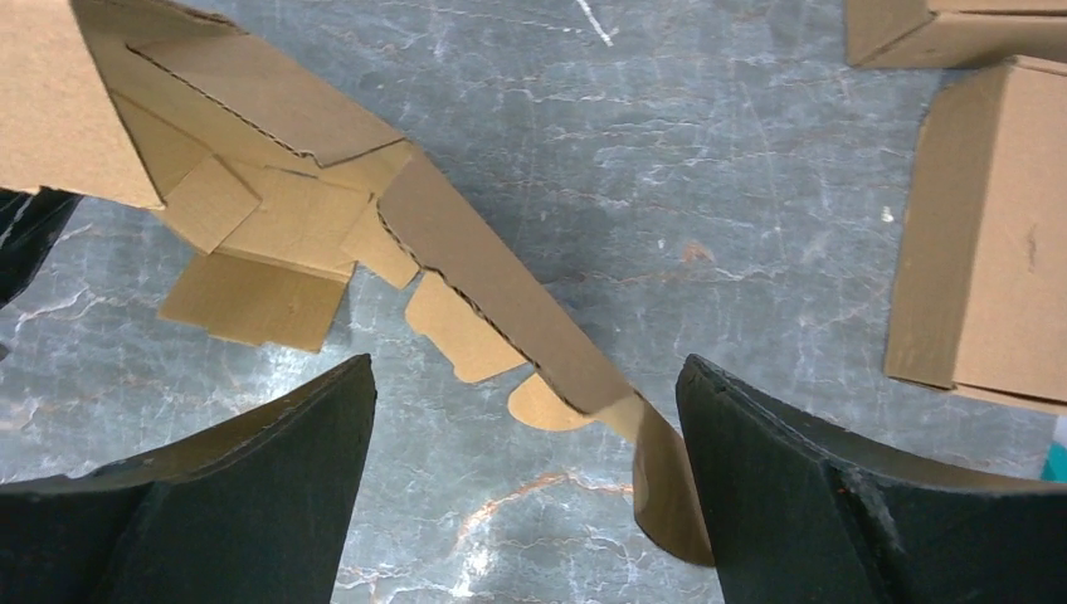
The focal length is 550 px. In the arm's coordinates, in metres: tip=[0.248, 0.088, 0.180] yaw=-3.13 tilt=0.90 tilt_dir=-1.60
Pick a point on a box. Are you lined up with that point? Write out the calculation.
Box: pixel (979, 290)
Spot straight below the gripper: (513, 334)
Error right in the image ≈ 0.246 m
Error up in the image ≈ 0.026 m
Image right, in the arm's axes = (cos(yaw), sin(yaw)) = (cos(-3.13), sin(-3.13)) = (-1.000, -0.012)
Image up, in the arm's axes = (-sin(yaw), cos(yaw)) = (0.012, -1.000)
Move = error right × image right + error up × image up = 0.246 × (-1.000, -0.012) + 0.026 × (0.012, -1.000) = (-0.246, -0.029) m
New position = tip + move = (0.248, 0.088) + (-0.246, -0.029) = (0.002, 0.059) m
Length of the move = √((-0.246)² + (-0.029)²) = 0.248 m
Lined up (within 0.02 m)? 0.248 ≥ 0.02, so no
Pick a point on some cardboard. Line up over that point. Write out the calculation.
Cardboard: pixel (905, 32)
Spot straight below the gripper: (513, 334)
Error right in the image ≈ 0.207 m
Error up in the image ≈ 0.164 m
Image right, in the arm's axes = (cos(yaw), sin(yaw)) = (cos(-3.13), sin(-3.13)) = (-1.000, -0.012)
Image up, in the arm's axes = (-sin(yaw), cos(yaw)) = (0.012, -1.000)
Move = error right × image right + error up × image up = 0.207 × (-1.000, -0.012) + 0.164 × (0.012, -1.000) = (-0.205, -0.166) m
New position = tip + move = (0.248, 0.088) + (-0.205, -0.166) = (0.043, -0.078) m
Length of the move = √((-0.205)² + (-0.166)²) = 0.264 m
Lined up before the move (within 0.02 m)? 0.264 ≥ 0.02, so no
